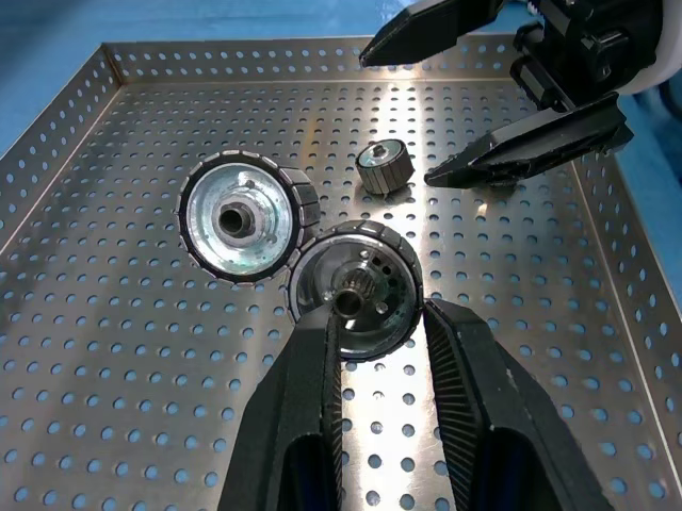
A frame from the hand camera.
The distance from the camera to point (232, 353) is 23.2 cm.
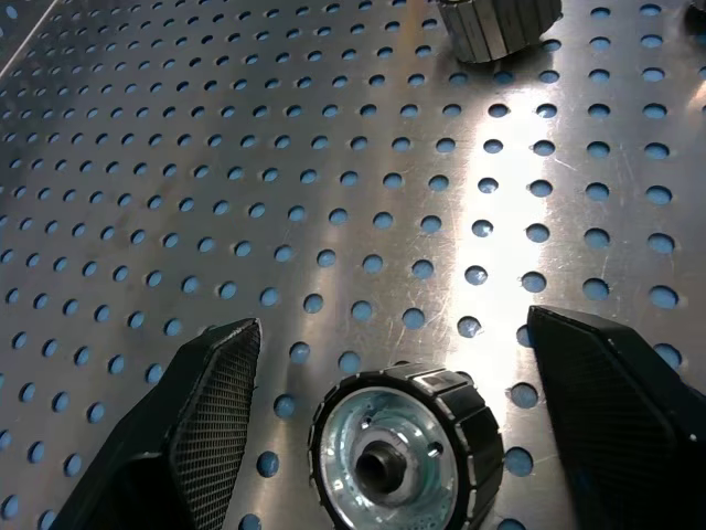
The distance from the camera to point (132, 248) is 15.9 cm.
